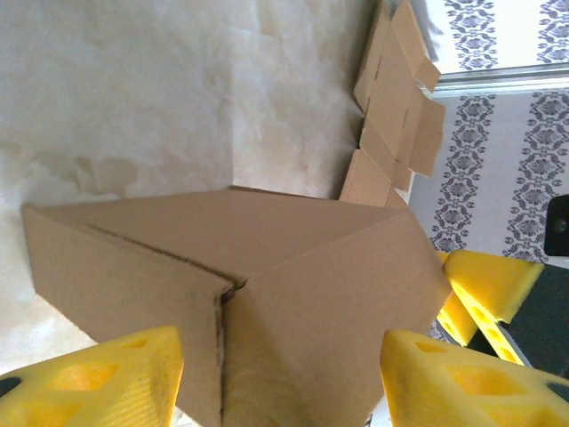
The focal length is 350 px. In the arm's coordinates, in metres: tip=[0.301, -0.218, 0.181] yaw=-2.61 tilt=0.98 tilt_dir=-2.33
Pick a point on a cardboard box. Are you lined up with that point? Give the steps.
Cardboard box: pixel (303, 280)
Going straight down, the gripper lands at: (273, 340)
Error right in the image ~ 0.022 m
Error up in the image ~ 0.009 m
Image right, in the arm's axes = (cos(yaw), sin(yaw)) = (cos(-2.61), sin(-2.61)) = (-0.862, -0.507)
Image up, in the arm's axes = (-sin(yaw), cos(yaw)) = (0.507, -0.862)
Move = error right * image right + error up * image up = 0.022 * (-0.862, -0.507) + 0.009 * (0.507, -0.862) = (-0.014, -0.019) m
Target = tip + move = (0.301, -0.218) + (-0.014, -0.019) = (0.287, -0.237) m
Length of the move = sqrt((-0.014)**2 + (-0.019)**2) = 0.024 m
Lined up (within 0.02 m)? 0.024 >= 0.02, so no
